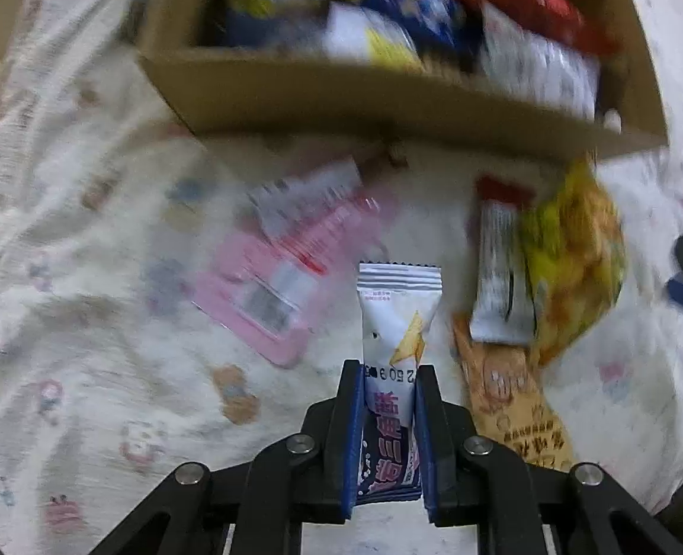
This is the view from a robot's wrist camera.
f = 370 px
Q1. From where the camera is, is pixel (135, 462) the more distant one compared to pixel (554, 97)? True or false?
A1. false

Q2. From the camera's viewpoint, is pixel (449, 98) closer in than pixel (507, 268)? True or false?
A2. true

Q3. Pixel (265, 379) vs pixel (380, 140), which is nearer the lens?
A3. The nearer one is pixel (265, 379).

